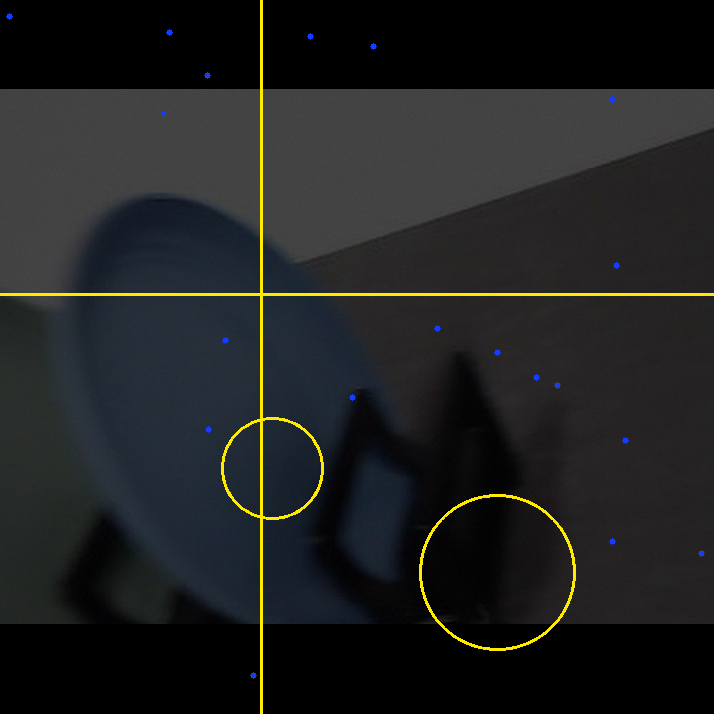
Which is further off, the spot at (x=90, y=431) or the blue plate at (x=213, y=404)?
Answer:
The blue plate at (x=213, y=404), it's more distant.
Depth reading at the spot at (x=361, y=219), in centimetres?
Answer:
Around 78.2 centimeters.
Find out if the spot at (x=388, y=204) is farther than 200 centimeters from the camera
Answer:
No
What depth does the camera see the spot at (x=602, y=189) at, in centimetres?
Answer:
Its depth is about 68.3 centimeters.
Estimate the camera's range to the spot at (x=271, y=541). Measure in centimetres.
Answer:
I'd say 40.1 centimeters.
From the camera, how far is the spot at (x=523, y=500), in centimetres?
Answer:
About 44.5 centimeters from the camera.
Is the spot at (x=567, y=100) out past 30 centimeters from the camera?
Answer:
Yes
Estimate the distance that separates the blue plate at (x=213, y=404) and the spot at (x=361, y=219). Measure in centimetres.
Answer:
I'd say 39.7 centimeters.
